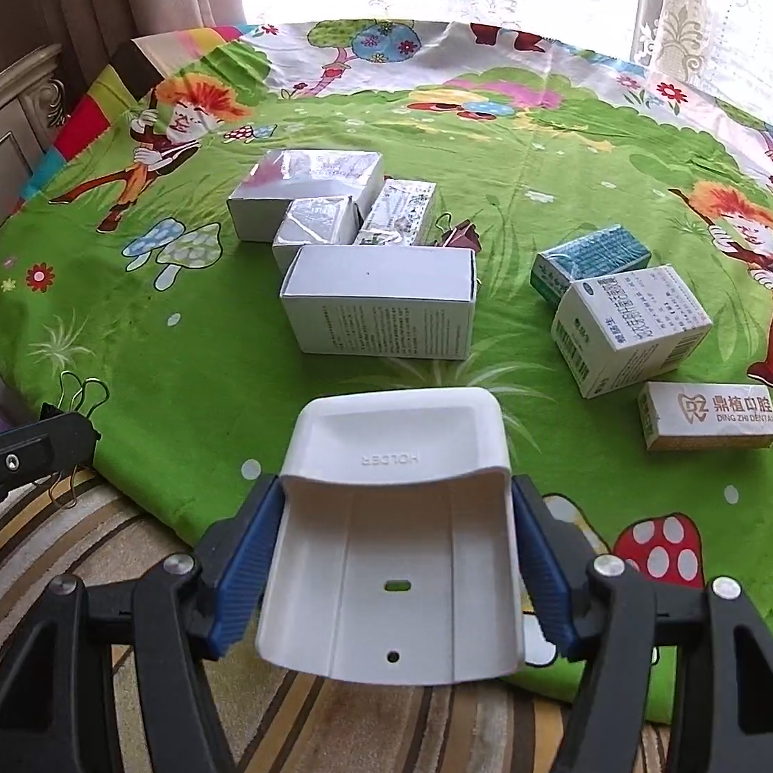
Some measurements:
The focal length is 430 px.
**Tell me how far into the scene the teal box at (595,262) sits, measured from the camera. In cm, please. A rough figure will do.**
Somewhere near 20 centimeters.

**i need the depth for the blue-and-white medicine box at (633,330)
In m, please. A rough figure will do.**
Estimated at 0.16 meters.

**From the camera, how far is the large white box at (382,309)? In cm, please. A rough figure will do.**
The camera is 18 centimeters from the large white box at (382,309).

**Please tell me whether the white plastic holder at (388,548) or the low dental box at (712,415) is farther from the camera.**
It's the low dental box.

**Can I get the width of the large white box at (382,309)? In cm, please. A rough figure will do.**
It measures about 5 centimeters.

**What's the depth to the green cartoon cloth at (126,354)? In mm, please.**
It's 219 millimeters away.

